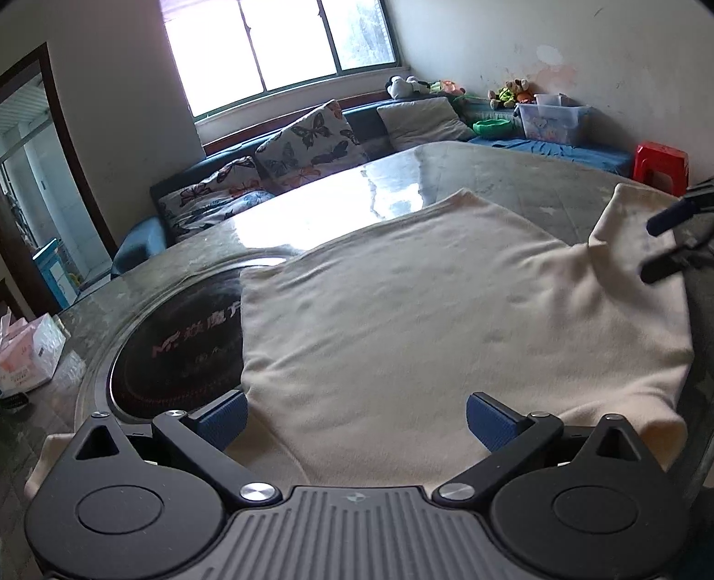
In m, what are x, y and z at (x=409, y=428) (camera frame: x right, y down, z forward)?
(0.026, 0.069, 0.159)

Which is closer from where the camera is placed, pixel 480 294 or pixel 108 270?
pixel 480 294

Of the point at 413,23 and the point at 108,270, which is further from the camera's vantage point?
the point at 108,270

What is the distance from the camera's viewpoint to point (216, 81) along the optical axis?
220.1 centimetres

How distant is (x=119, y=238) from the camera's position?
170.9 cm

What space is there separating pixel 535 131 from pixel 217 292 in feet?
6.905

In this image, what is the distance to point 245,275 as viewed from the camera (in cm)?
34.7

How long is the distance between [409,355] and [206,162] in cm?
196.5

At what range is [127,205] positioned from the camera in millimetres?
1678

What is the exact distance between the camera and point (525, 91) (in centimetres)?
181.1

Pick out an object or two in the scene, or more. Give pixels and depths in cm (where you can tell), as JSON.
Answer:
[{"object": "round black cooktop", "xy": [181, 342], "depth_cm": 29.3}, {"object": "tissue pack", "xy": [27, 355]}, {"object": "red stool", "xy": [661, 165]}, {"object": "grey marble table", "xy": [493, 181], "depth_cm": 43.7}]

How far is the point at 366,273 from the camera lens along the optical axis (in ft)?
0.986

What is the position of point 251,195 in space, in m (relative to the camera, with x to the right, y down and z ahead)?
(-0.557, -0.504, 1.708)

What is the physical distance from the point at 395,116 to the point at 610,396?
7.514 ft

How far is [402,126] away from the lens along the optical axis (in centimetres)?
209.0

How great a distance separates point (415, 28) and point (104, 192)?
8.989ft

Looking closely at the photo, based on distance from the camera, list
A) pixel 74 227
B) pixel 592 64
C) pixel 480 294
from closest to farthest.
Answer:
pixel 480 294, pixel 592 64, pixel 74 227

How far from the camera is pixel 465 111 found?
7.351ft
